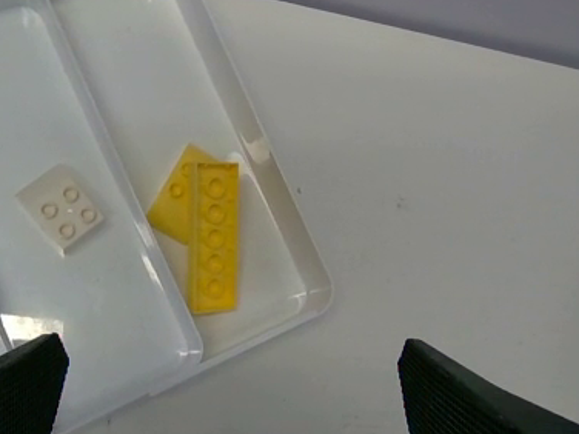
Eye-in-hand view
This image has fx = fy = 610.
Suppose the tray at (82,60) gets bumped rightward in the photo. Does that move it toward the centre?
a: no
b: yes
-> b
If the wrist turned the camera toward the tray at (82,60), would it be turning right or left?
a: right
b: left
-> b
